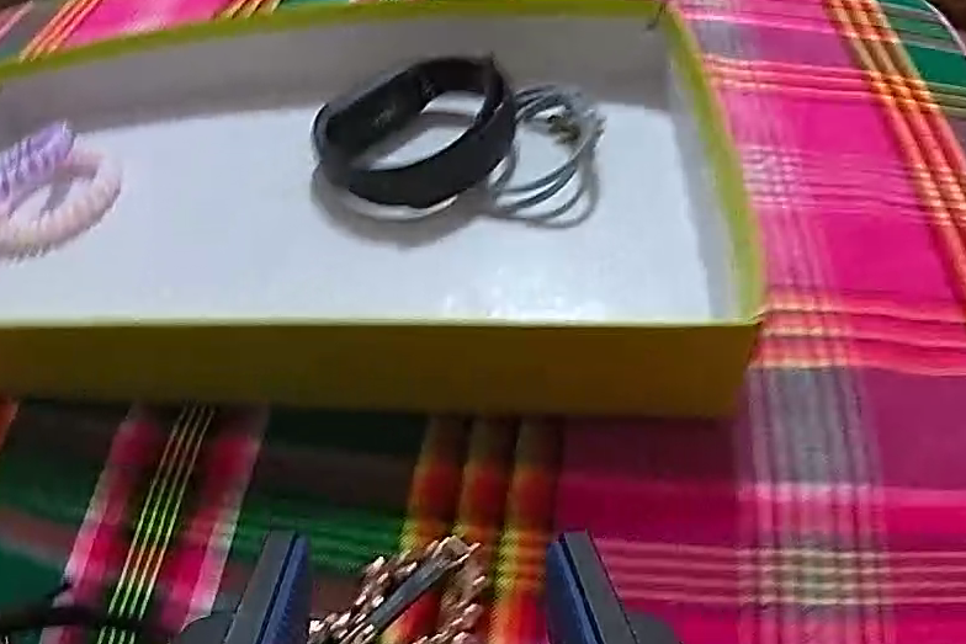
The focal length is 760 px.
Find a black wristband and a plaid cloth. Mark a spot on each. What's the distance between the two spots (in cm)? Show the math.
Black wristband: pixel (376, 113), depth ≈ 23.0 cm
Plaid cloth: pixel (937, 519), depth ≈ 13.6 cm
Offset in the image plane ≈ 17.0 cm
Depth offset = 23.0 − 13.6 = 9.4 cm
Straight-line distance = √(offset in the image plane² + depth offset²) = √(17.0² + 9.4²) = 19.4 cm
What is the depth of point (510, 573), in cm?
14.6
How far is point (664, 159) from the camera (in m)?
0.22
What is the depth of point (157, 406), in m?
0.18
